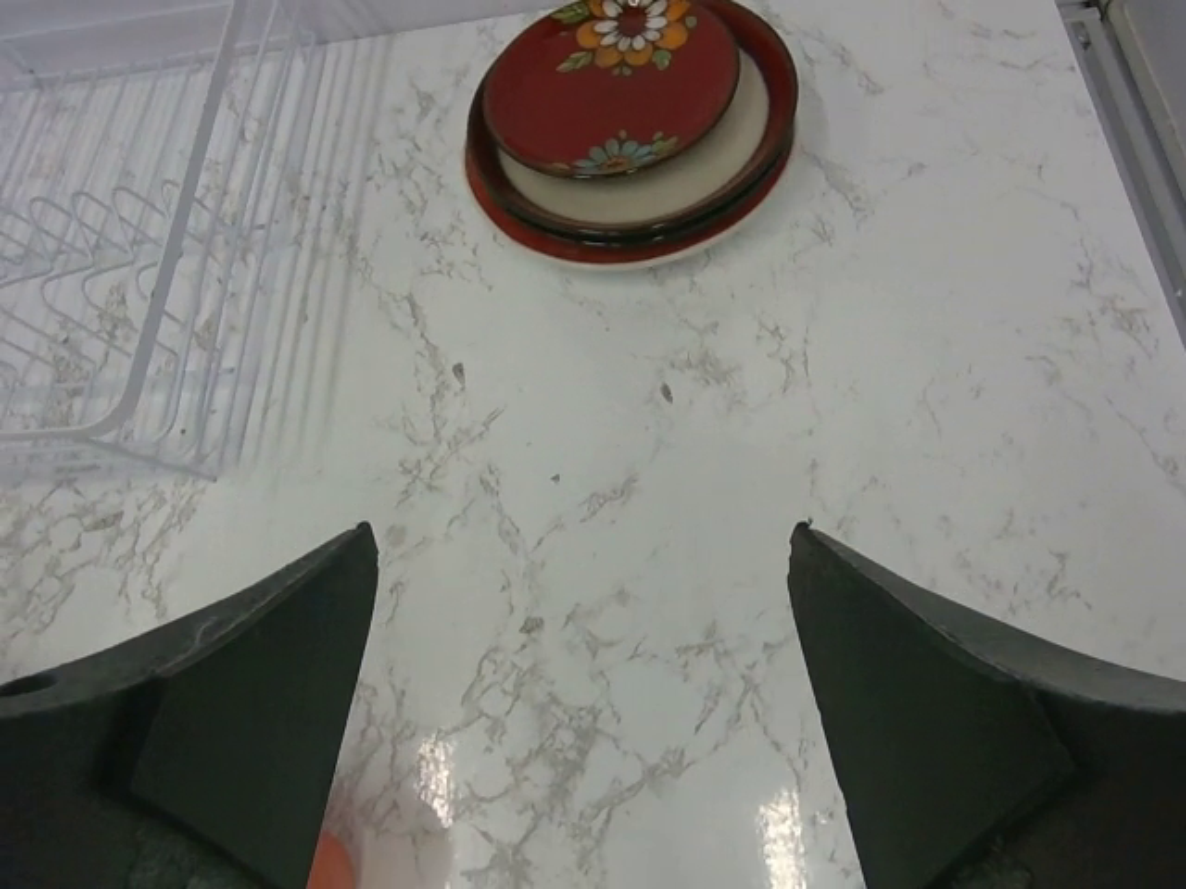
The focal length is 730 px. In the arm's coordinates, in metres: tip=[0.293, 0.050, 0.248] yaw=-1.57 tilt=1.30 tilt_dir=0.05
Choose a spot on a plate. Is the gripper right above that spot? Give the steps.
Plate: at (606, 87)
Spot straight below the gripper: (662, 679)
Error right in the image ≈ -0.014 m
Error up in the image ≈ 0.350 m
Image right, in the arm's axes = (cos(yaw), sin(yaw)) = (cos(-1.57), sin(-1.57)) = (0.001, -1.000)
Image up, in the arm's axes = (-sin(yaw), cos(yaw)) = (1.000, 0.001)
Move = error right × image right + error up × image up = -0.014 × (0.001, -1.000) + 0.350 × (1.000, 0.001) = (0.350, 0.014) m
Goal = tip + move = (0.293, 0.050) + (0.350, 0.014) = (0.643, 0.064) m
Distance to move = √(0.350² + 0.014²) = 0.350 m
Lined up (within 0.02 m)? 0.350 ≥ 0.02, so no
